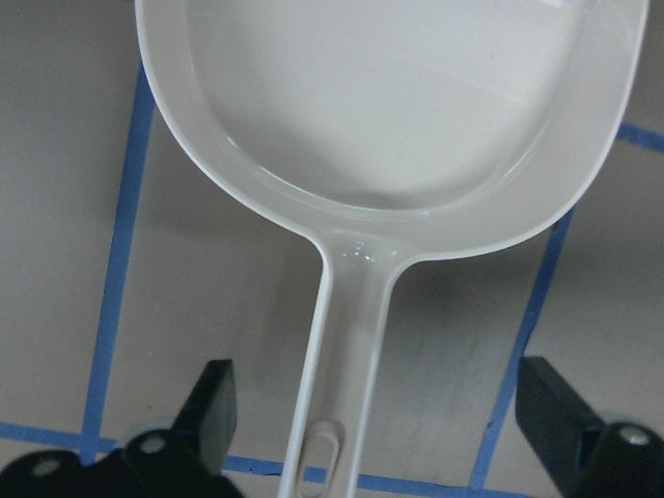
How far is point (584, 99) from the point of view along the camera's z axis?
0.24 metres

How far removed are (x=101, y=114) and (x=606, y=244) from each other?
0.956 feet

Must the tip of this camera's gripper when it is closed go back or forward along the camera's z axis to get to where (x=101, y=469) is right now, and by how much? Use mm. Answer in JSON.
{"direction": "back", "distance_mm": 61}

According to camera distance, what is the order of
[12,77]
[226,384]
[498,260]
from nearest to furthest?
[226,384] < [12,77] < [498,260]

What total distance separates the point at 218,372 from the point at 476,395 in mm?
210

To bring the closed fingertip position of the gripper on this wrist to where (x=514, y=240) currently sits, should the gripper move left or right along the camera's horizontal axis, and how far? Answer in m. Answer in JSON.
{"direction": "right", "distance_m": 0.069}

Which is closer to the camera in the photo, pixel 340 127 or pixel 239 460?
pixel 340 127

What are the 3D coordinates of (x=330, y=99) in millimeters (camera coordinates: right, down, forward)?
(-5, -76, 247)

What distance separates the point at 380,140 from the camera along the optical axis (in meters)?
0.26

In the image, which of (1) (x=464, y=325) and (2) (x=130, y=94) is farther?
(1) (x=464, y=325)

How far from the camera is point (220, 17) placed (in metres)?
0.23

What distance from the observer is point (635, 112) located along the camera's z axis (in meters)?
0.28

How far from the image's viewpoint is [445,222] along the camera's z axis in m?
0.25

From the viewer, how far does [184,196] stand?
256 millimetres

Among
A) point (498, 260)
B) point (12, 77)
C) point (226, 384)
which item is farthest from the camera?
point (498, 260)

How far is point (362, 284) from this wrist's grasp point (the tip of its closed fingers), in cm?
6.4

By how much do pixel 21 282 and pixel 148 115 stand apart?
0.364 ft

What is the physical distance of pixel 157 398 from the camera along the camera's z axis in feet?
0.90

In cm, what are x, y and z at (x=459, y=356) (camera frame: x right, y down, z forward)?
(7.1, 6.5, 29.3)

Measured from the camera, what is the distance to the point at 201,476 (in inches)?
3.20

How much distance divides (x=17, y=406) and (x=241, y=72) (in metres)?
0.22

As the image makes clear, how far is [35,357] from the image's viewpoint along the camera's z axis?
262 mm

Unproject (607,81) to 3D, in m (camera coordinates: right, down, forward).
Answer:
(0.130, -0.081, 0.236)

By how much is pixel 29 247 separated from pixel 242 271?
4.30 inches

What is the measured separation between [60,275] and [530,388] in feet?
0.77

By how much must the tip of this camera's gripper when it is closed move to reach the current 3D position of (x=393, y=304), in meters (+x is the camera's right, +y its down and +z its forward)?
(0.019, -0.006, 0.122)

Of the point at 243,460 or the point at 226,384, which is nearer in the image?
the point at 226,384
